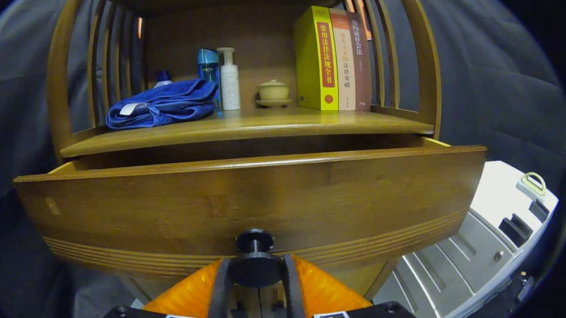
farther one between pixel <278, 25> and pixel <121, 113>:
pixel <278, 25>
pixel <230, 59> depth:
55 cm
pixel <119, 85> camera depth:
39 cm
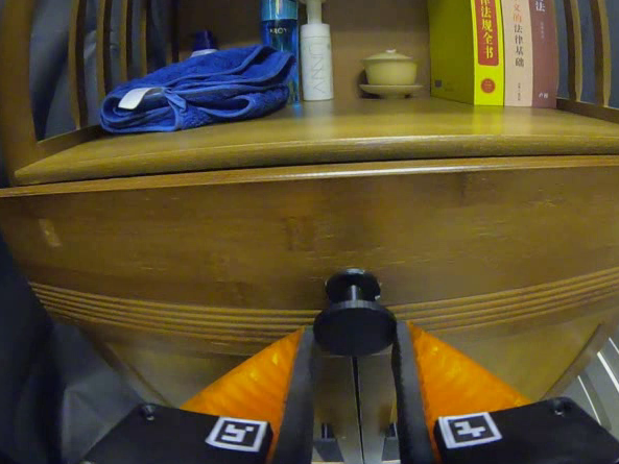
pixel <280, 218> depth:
19 cm
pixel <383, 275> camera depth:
20 cm
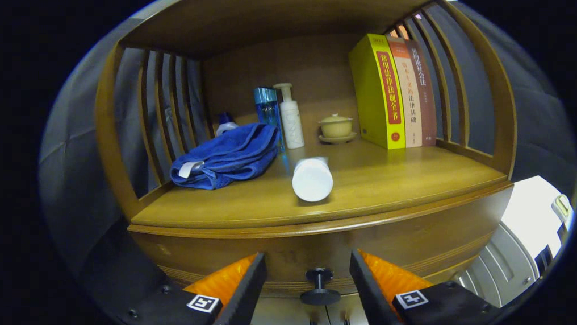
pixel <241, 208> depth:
22 cm
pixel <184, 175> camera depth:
28 cm
